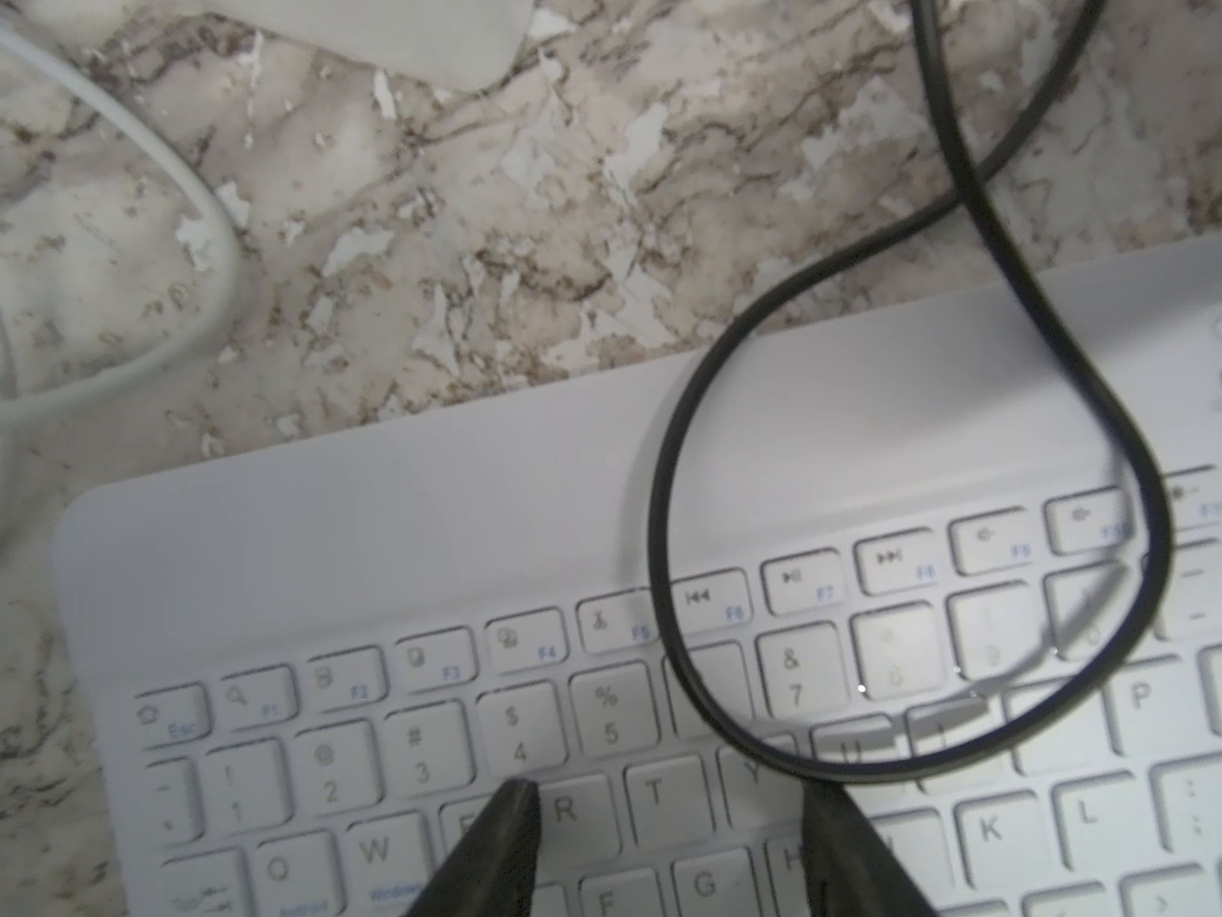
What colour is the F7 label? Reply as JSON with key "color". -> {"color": "blue"}
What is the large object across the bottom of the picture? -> a keyboard
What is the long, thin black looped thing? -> a cable
